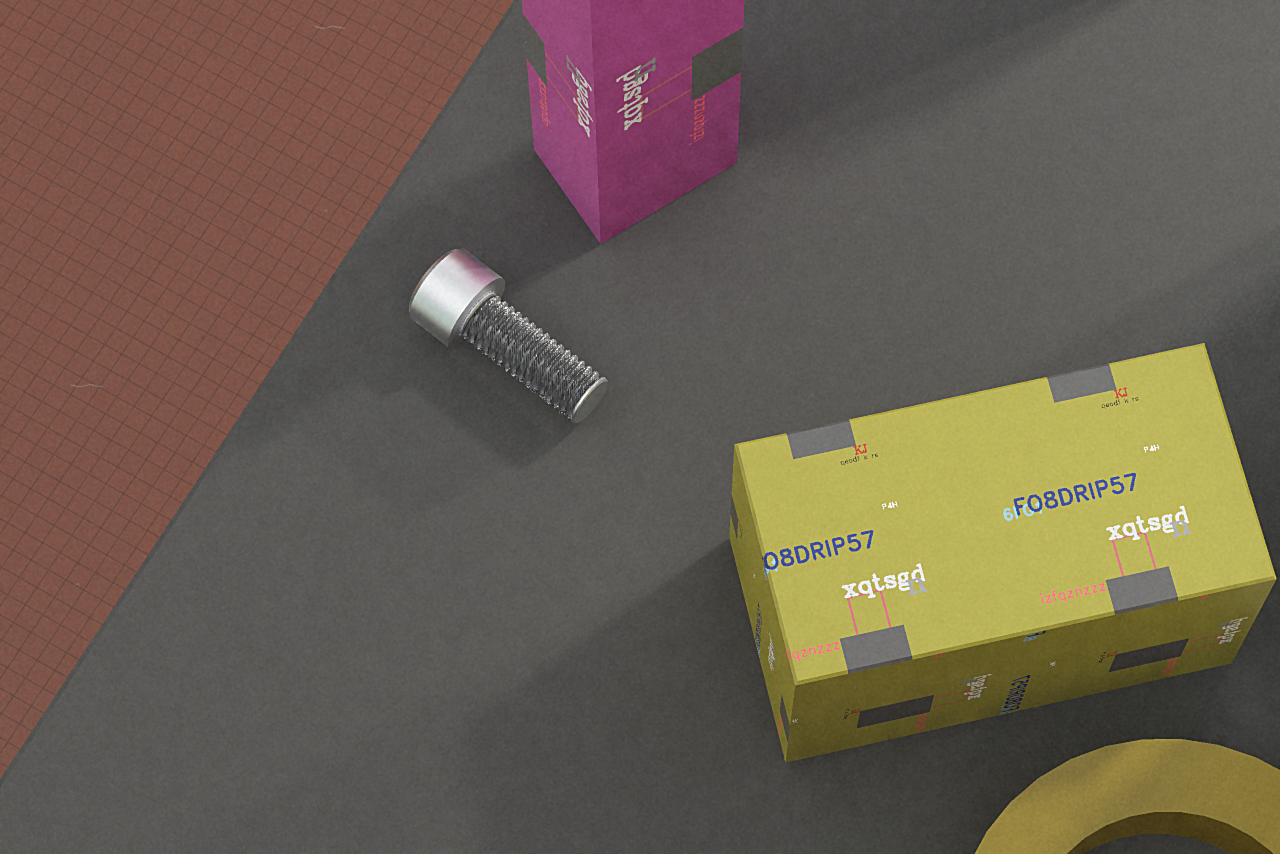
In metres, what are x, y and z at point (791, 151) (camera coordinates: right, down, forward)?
(0.044, -0.080, 1.007)

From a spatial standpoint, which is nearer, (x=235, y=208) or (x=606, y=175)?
(x=606, y=175)

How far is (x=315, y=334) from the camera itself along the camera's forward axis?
38.90 inches

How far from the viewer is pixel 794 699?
885 millimetres

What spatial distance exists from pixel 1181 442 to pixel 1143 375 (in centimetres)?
2.1

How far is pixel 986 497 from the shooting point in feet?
2.92

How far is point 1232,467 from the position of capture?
0.89m

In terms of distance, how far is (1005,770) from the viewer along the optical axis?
94.2 cm

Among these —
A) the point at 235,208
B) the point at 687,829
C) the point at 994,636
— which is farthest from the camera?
the point at 235,208

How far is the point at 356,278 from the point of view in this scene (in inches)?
39.14

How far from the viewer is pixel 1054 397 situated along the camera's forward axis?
0.90m

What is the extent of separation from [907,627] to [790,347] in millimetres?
134

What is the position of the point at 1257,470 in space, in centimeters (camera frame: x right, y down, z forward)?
(17.3, 1.2, 97.2)

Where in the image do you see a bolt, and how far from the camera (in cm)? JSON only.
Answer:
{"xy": [501, 333], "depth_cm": 96.8}

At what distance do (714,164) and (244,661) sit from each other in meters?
0.20

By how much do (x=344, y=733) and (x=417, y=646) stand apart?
0.103 ft

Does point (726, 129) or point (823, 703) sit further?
point (726, 129)

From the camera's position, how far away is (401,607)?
37.78 inches
